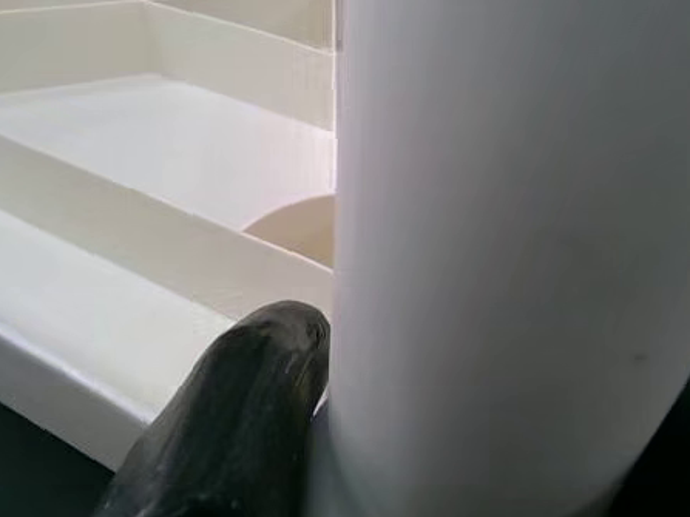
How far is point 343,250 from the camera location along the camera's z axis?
5.8 centimetres

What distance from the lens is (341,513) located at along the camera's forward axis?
68mm

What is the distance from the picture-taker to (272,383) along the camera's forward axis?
66 millimetres

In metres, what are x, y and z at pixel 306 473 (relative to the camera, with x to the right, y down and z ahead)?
(-0.004, 0.024, 0.071)

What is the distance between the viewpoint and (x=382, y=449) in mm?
61

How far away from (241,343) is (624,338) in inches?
1.60

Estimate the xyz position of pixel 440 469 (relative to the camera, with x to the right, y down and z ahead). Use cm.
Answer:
(0.9, 2.0, 5.8)

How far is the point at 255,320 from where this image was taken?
0.076 m

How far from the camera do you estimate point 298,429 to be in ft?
0.225

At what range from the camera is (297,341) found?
0.073 metres

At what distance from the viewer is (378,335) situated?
0.056 m

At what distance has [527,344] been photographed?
51 mm

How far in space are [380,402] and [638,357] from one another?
0.077ft

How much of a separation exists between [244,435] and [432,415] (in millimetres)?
18

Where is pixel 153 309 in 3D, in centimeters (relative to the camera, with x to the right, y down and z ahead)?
(-4.4, 1.2, 14.6)

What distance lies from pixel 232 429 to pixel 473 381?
0.95 inches
